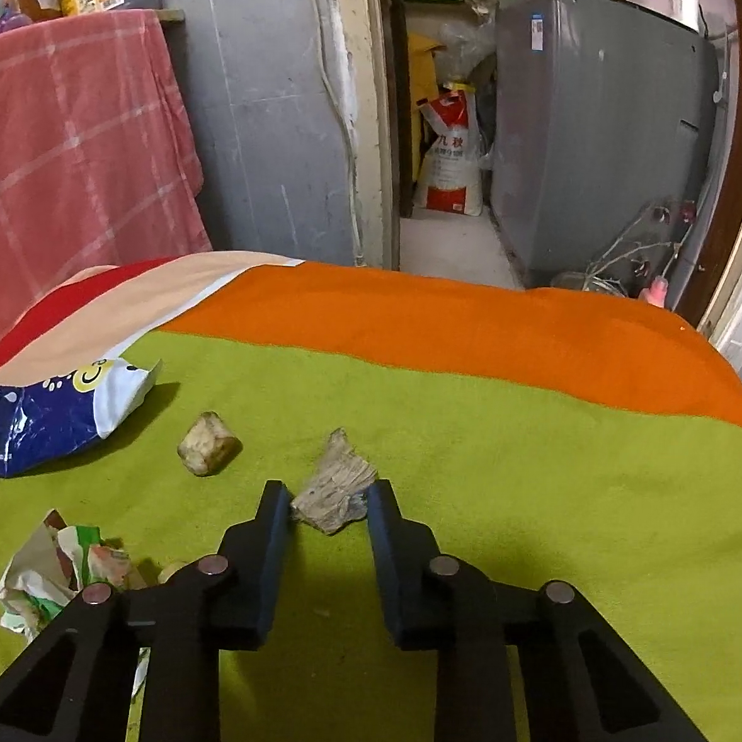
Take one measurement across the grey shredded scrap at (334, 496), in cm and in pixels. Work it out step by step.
Actual size ≈ 2.8 cm
Edges: (316, 529), (359, 454)
Size in the image = √((359 − 316)² + (529 − 454)²) = 86 px
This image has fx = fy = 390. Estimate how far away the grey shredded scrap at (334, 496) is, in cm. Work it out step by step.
Distance from the camera = focal length × actual size / size in the image = 390 × 2.8 / 86 = 12.7 cm
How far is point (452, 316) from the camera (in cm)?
16.5
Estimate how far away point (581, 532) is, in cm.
9.4
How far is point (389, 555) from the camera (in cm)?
8.4
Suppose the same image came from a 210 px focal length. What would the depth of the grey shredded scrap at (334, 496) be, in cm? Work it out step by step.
Distance from the camera = focal length × actual size / size in the image = 210 × 2.8 / 86 = 6.8 cm
